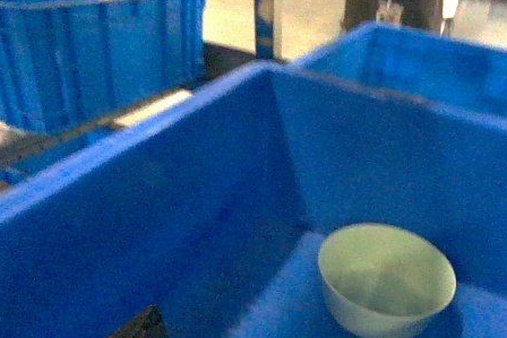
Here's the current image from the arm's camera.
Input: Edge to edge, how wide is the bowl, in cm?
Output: 11.8
